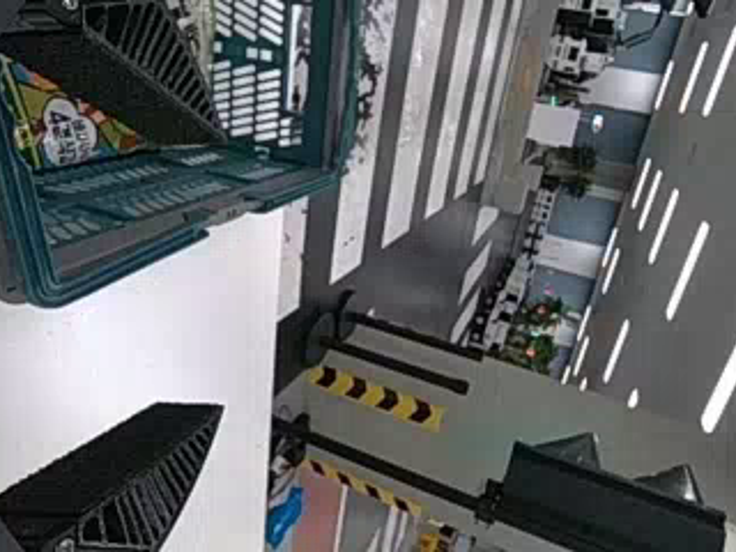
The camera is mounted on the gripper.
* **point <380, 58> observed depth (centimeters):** 257.7
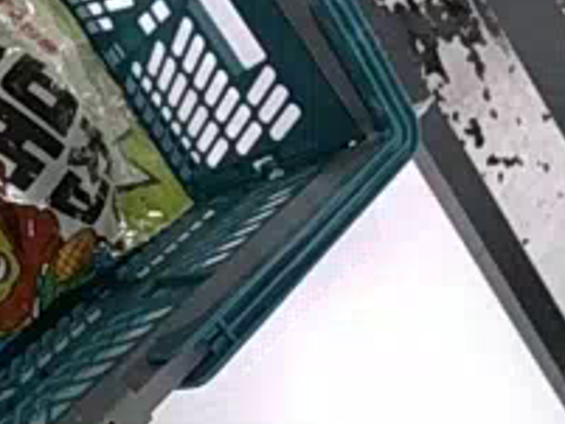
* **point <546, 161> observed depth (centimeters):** 191.0
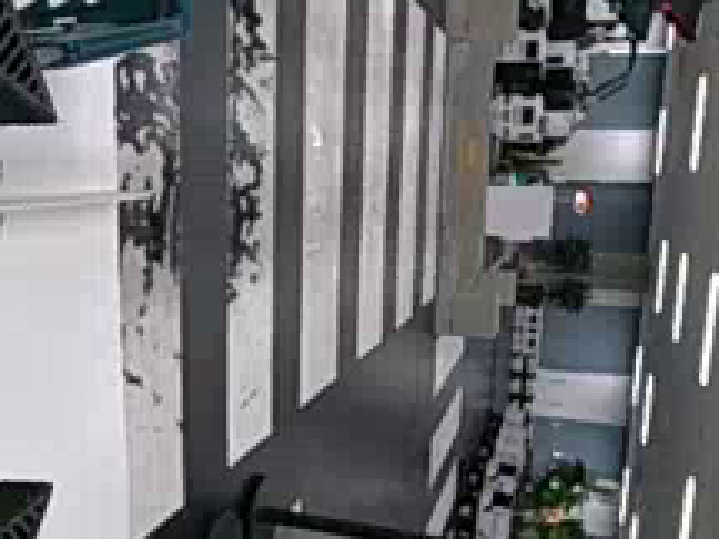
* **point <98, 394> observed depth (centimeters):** 59.8
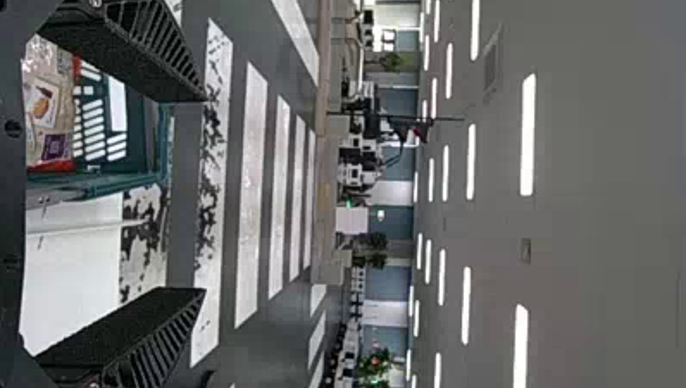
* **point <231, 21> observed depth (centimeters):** 276.3
